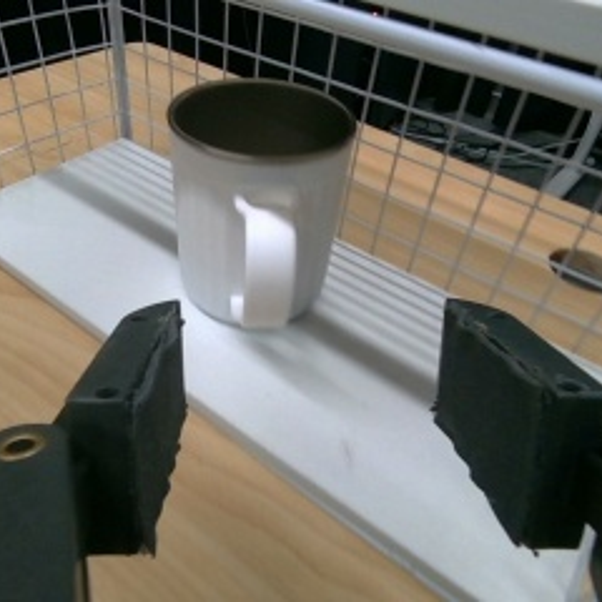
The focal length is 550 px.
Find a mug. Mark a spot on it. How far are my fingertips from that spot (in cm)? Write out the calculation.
Where the fingertips would meet: at (310, 342), depth: about 11.2 cm
Mug: at (262, 199), depth: about 21.8 cm
Ahead = object depth - fingertip depth = 21.8 - 11.2 = 10.6 cm
Right of the fingertips: about -1.1 cm
Down from the fingertips: about -4.9 cm
Straight-line distance = sqrt(ahead^2 + right^2 + down^2) = sqrt(10.6^2 + (-1.1)^2 + (-4.9)^2) = 11.7 cm
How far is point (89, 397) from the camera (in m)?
0.069
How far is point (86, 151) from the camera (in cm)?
44.6
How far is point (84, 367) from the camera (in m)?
0.284
